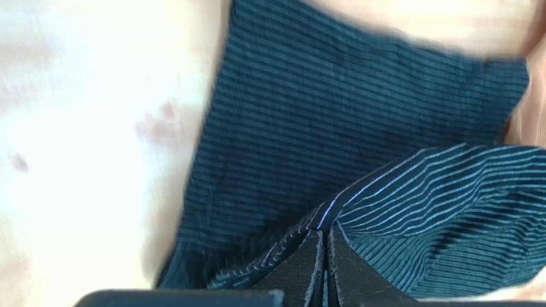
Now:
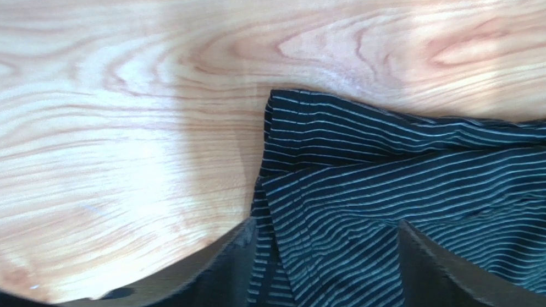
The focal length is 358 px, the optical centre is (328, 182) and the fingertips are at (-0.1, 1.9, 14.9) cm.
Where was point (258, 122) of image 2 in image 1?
[224, 2]
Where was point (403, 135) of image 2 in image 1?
[349, 40]
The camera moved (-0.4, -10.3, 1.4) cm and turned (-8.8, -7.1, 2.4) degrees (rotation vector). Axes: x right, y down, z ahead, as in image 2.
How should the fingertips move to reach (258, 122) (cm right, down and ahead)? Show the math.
Match in image 1: (224, 2)
Lens distortion: small
Corrected for the turn = (224, 2) rotated by (8.8, 7.1, -2.4) degrees = (254, -62)
Disparity in y = -62 - 122 = -184 px
Pixels from centre = -62 - 182 = -244 px
Depth = (focal length × move down - pixels from centre × move ahead) / disparity = (358 × (-10.3) - (-244) × 1.4) / (-184) = (-3687.4 - (-341.6)) / (-184) = -3345.8 / (-184) = 18.2 cm
Right of the camera = (x - centre x) × depth / focal length = (258 - 328) × 18.2 / 358 = -3.6 cm
Down from the camera = (y - centre y) × depth / focal length = (122 - 182) × 18.2 / 358 = -3.1 cm
Offset = (right, down, depth) - fingertips = (-3.6, -3.1, 18.2) - (-0.1, 1.9, 14.9) = (-3.5, -5.0, 3.3) cm
Between the fingers? no
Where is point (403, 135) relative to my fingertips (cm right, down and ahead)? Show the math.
Match in image 1: (349, 40)
Lens distortion: small
Corrected for the turn = (349, 40) rotated by (8.8, 7.1, -2.4) degrees = (390, -33)
Disparity in y = -33 - 135 = -168 px
Pixels from centre = -33 - 182 = -215 px
Depth = (focal length × move down - pixels from centre × move ahead) / disparity = (358 × (-10.3) - (-215) × 1.4) / (-168) = (-3687.4 - (-301)) / (-168) = -3386.4 / (-168) = 20.2 cm
Right of the camera = (x - centre x) × depth / focal length = (403 - 328) × 20.2 / 358 = 4.2 cm
Down from the camera = (y - centre y) × depth / focal length = (135 - 182) × 20.2 / 358 = -2.7 cm
Offset = (right, down, depth) - fingertips = (4.2, -2.7, 20.2) - (-0.1, 1.9, 14.9) = (4.3, -4.6, 5.3) cm
Between the fingers? no
